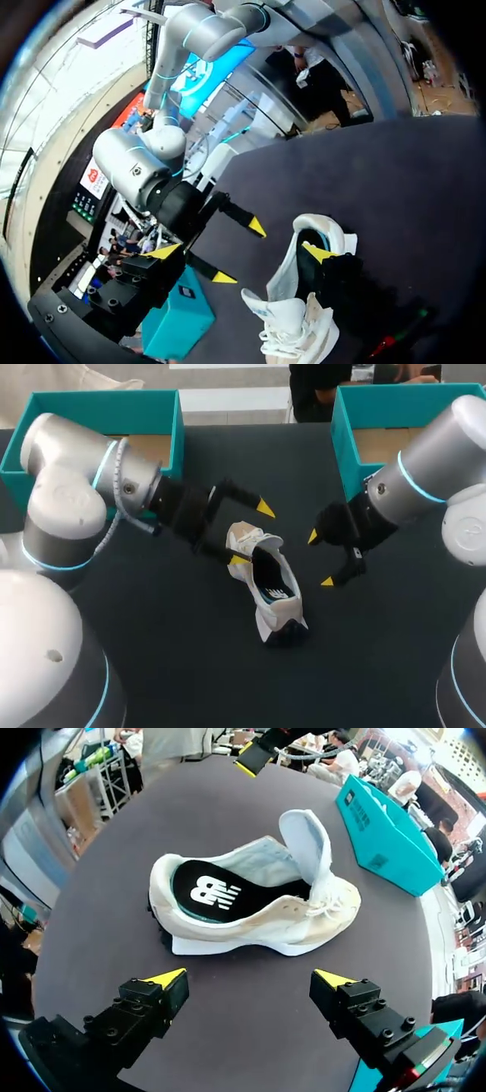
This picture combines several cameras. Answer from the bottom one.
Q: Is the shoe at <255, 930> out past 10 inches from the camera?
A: Nope
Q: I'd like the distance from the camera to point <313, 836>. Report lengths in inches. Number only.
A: 4.7
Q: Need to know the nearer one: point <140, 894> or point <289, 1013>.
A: point <289, 1013>
